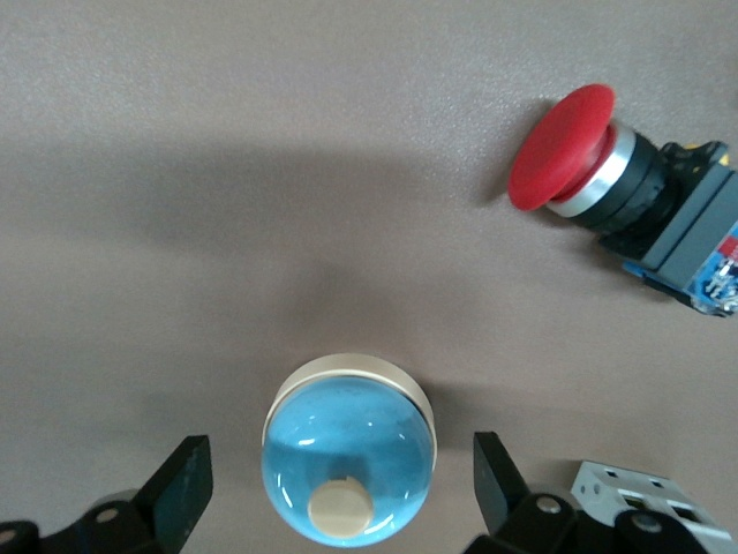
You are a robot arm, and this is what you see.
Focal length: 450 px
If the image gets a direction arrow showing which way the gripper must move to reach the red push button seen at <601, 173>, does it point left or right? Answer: right
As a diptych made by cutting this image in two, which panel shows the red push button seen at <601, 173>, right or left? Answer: right
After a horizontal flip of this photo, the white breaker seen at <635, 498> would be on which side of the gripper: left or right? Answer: left
